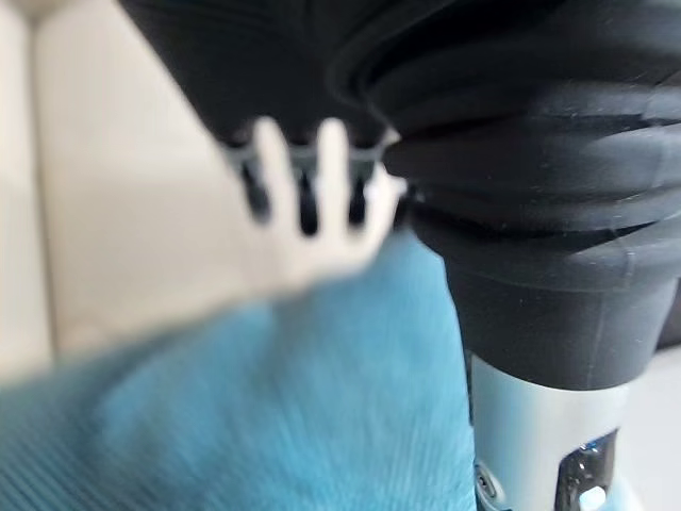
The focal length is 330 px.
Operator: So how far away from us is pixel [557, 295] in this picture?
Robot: approx. 6.6 centimetres
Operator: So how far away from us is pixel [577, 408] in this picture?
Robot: approx. 7.6 centimetres
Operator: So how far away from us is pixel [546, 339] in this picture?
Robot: approx. 7.1 centimetres
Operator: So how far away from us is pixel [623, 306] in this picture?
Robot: approx. 6.4 centimetres
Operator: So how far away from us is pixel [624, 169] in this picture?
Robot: approx. 5.2 centimetres
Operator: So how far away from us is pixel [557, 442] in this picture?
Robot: approx. 8.1 centimetres
